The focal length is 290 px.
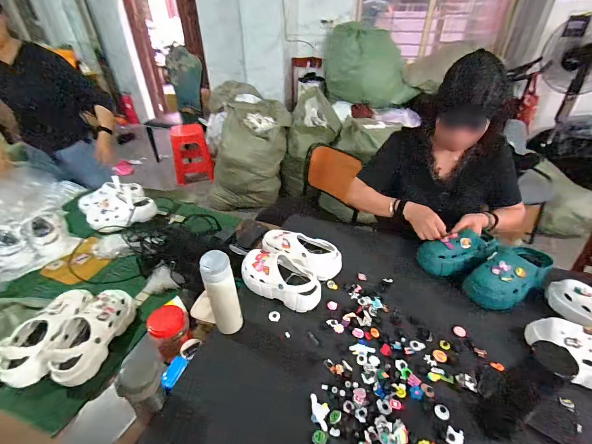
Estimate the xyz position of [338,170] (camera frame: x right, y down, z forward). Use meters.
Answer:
(0.244, -0.291, 1.655)

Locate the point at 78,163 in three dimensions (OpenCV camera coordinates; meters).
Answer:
(-1.125, -0.303, 1.513)

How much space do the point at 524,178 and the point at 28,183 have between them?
3.10 m

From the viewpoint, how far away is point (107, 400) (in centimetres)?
67.0

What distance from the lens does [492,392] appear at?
60.8 cm

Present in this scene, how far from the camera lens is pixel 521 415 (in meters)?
0.57

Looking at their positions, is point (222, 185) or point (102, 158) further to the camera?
point (222, 185)

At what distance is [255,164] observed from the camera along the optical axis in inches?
88.65

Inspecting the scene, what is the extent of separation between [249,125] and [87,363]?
1856 mm

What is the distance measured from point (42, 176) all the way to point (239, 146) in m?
1.18

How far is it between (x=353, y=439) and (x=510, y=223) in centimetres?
90.9

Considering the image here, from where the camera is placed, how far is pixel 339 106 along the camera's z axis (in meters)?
2.64

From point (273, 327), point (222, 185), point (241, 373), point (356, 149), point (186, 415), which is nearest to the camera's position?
point (186, 415)

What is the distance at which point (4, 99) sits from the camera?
4.473ft

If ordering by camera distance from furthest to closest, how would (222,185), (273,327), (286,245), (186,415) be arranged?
(222,185) → (286,245) → (273,327) → (186,415)

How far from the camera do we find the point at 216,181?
2.32 metres

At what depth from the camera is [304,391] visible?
62.0cm

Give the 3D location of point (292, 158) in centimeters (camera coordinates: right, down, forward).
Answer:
(-2.5, -49.0, 225.0)

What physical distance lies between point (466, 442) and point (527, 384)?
19.9cm

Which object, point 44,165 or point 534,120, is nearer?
point 44,165

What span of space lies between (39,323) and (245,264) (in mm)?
561

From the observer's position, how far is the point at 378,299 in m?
0.79

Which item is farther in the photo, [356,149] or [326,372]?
[356,149]
